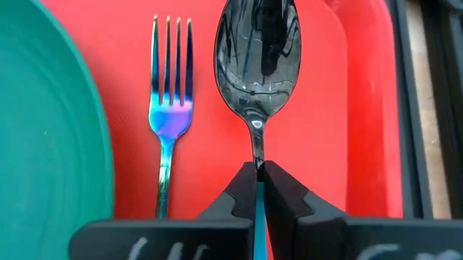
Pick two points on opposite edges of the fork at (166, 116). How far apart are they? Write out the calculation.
Actual size ~ 2.4 cm
Endpoints: (148, 116), (191, 118)
Size in the image = sqrt((191 - 148)**2 + (118 - 116)**2) = 43 px
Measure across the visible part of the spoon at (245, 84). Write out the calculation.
Actual size ~ 3.7 cm
Endpoints: (217, 84), (294, 84)
Size in the image = 294 - 217 = 77 px
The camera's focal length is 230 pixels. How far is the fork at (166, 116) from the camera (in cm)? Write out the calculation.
Distance = focal length * actual size / size in the image = 230 * 2.4 / 43 = 12.8 cm
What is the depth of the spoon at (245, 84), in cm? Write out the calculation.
Distance = focal length * actual size / size in the image = 230 * 3.7 / 77 = 11.1 cm
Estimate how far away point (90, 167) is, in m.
0.110
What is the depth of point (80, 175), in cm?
11.2
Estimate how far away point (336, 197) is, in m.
0.143
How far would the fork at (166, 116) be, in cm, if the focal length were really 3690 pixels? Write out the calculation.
Distance = focal length * actual size / size in the image = 3690 * 2.4 / 43 = 206.0 cm
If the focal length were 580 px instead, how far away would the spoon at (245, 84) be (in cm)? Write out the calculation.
Distance = focal length * actual size / size in the image = 580 * 3.7 / 77 = 27.9 cm
